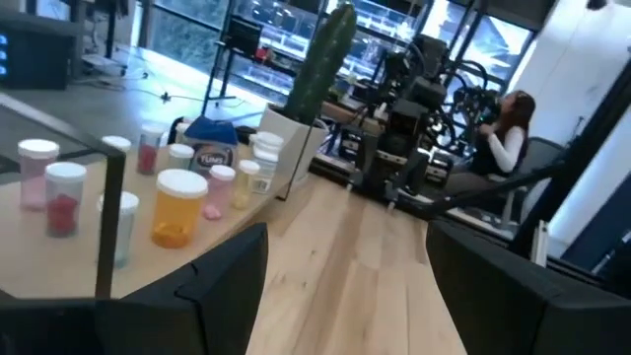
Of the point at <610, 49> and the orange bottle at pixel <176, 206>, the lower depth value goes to the orange bottle at pixel <176, 206>.
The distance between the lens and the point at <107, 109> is 3.0 meters.
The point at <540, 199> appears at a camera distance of 0.7 meters.
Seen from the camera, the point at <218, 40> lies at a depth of 4.5 meters.
